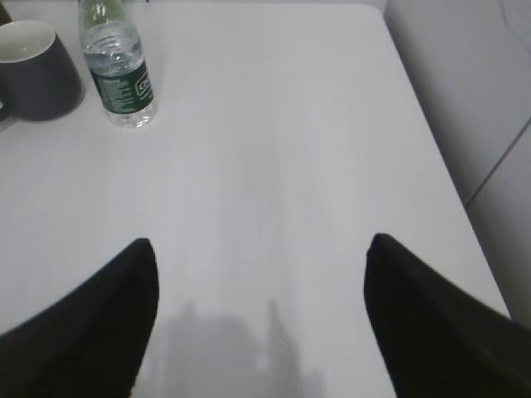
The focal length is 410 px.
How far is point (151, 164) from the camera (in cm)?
44.2
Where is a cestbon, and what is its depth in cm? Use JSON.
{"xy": [115, 70], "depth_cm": 40.4}
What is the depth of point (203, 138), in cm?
46.7
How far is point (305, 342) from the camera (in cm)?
33.6
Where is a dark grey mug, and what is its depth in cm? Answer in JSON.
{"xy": [33, 70], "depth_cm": 40.2}
